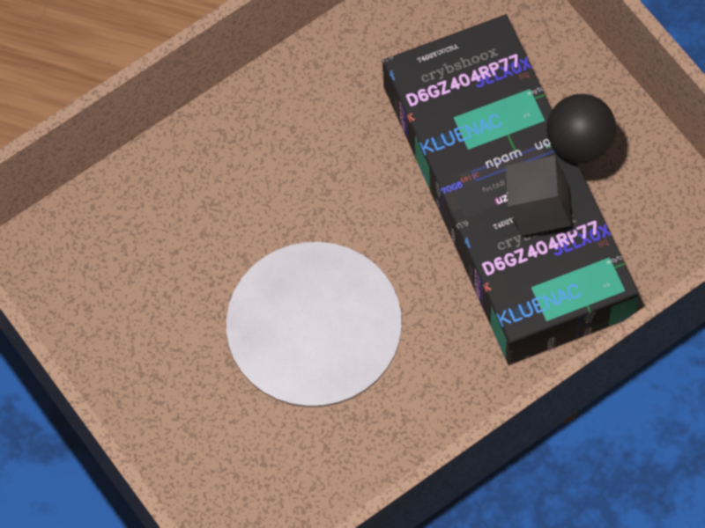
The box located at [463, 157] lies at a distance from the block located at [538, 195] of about 7 cm.
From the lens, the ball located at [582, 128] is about 151 cm away.
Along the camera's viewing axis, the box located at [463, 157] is 154 cm out.
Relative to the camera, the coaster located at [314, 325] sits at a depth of 154 cm.
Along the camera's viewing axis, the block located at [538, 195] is 149 cm out.
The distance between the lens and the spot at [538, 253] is 152 cm.
